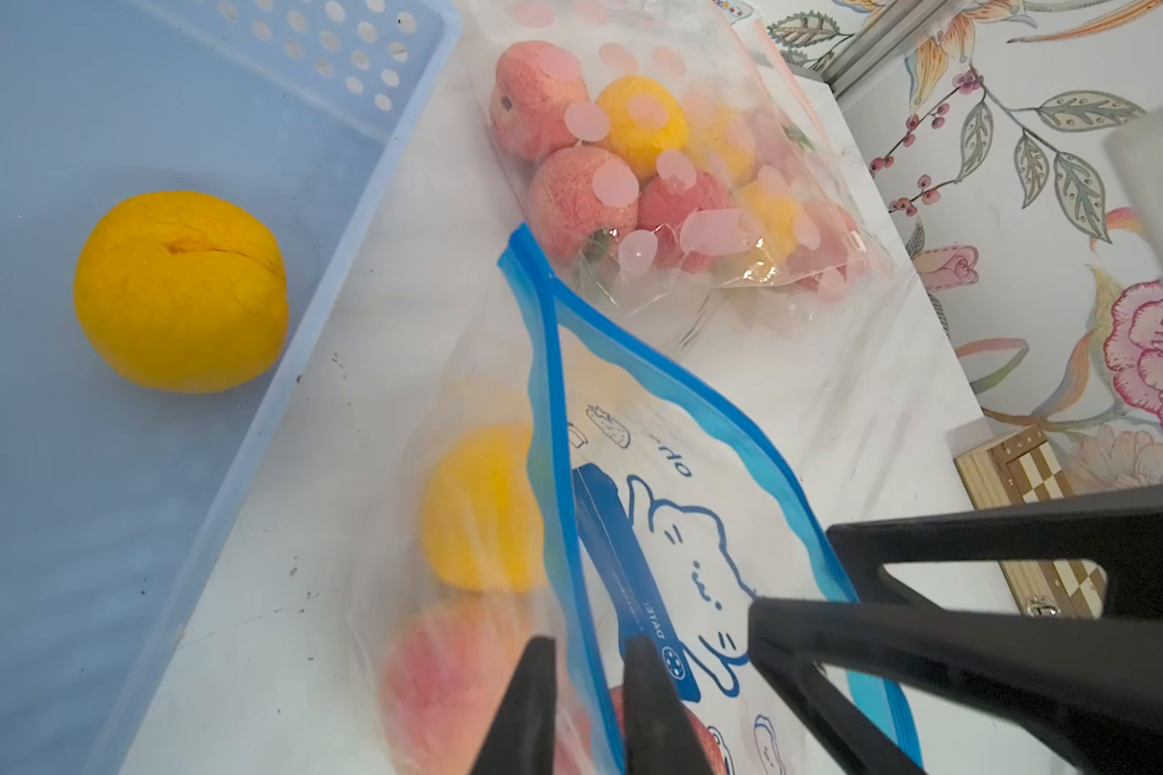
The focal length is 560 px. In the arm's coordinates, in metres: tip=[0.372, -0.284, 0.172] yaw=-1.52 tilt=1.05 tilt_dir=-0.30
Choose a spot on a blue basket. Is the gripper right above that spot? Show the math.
Blue basket: at (34, 78)
Spot straight below the gripper: (381, 671)
Error right in the picture ~ -0.172 m
Error up in the picture ~ 0.201 m
Picture right, in the arm's axes = (cos(yaw), sin(yaw)) = (cos(-1.52), sin(-1.52)) = (0.051, -0.999)
Picture up, in the arm's axes = (-sin(yaw), cos(yaw)) = (0.999, 0.051)
Move = error right * picture right + error up * picture up = -0.172 * (0.051, -0.999) + 0.201 * (0.999, 0.051) = (0.192, 0.182) m
Target = tip + move = (0.372, -0.284) + (0.192, 0.182) = (0.564, -0.102) m
Distance to move = sqrt(0.192**2 + 0.182**2) = 0.265 m
Lined up (within 0.02 m)? 0.265 >= 0.02, so no
